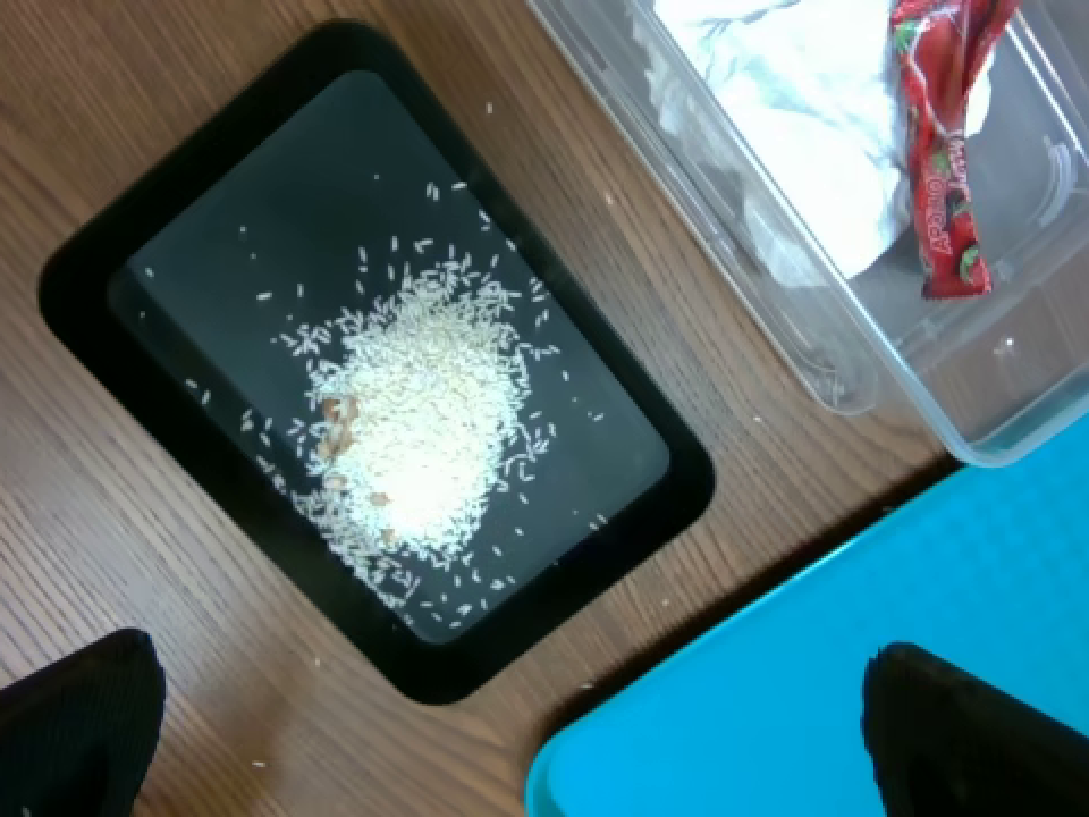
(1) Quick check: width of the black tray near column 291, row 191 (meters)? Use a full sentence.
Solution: The physical width of the black tray near column 291, row 191 comes out to 0.208 m.
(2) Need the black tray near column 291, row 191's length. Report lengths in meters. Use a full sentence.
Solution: Measured along its longest side, the black tray near column 291, row 191 is about 0.295 m.
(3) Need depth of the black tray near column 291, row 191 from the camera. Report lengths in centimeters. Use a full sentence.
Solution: The z-distance from the camera to the black tray near column 291, row 191 is 34.2 cm.
